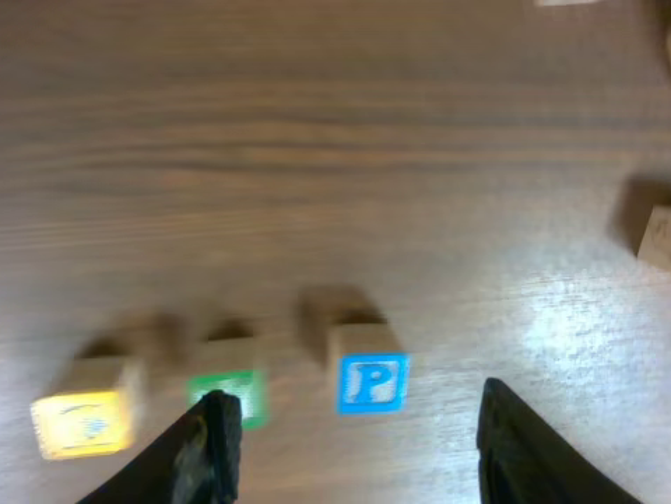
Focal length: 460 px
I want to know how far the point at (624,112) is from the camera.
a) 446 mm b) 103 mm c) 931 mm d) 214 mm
d
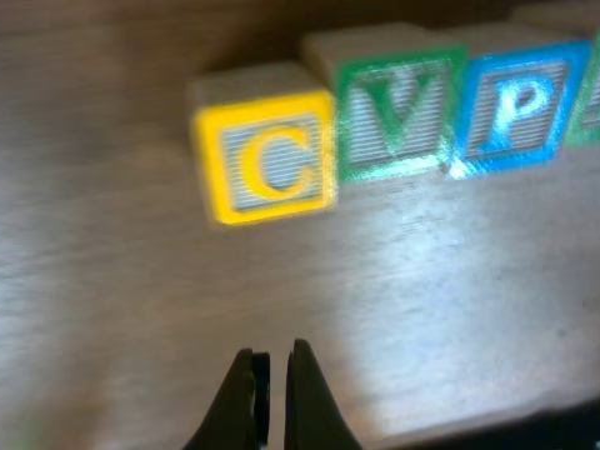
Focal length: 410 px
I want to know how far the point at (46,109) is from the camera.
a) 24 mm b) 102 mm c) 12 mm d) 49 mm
b
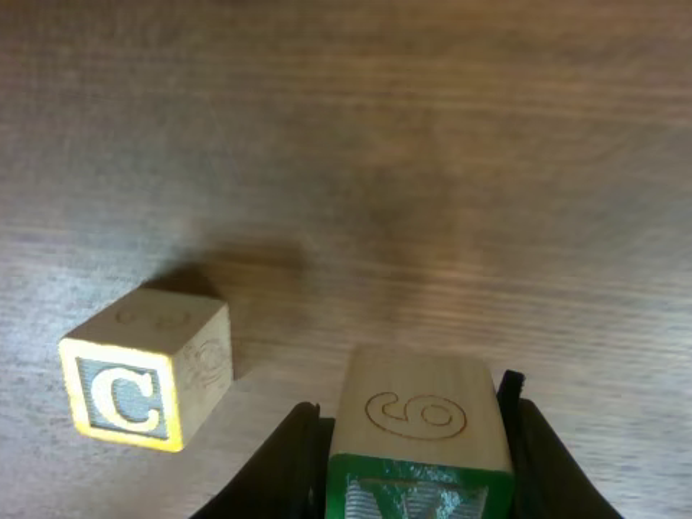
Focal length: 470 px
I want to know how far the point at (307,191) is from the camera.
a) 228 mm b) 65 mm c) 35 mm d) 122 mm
d
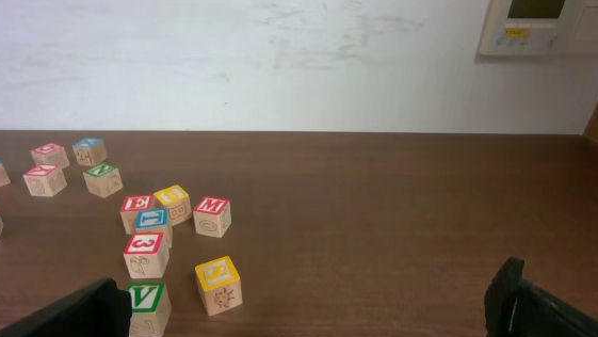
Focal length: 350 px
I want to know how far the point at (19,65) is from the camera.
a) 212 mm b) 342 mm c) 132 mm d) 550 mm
d
